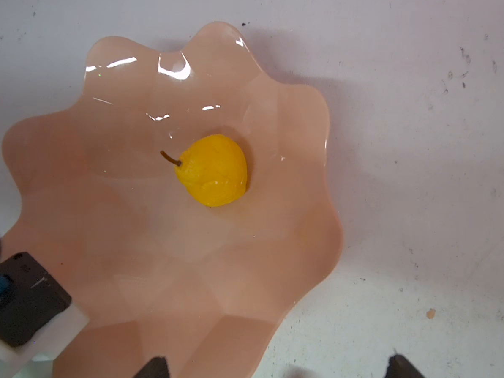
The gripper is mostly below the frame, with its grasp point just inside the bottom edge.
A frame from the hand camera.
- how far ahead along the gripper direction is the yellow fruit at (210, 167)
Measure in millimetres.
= 136
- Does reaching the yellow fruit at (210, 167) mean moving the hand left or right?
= left
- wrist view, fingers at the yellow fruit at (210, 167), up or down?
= up
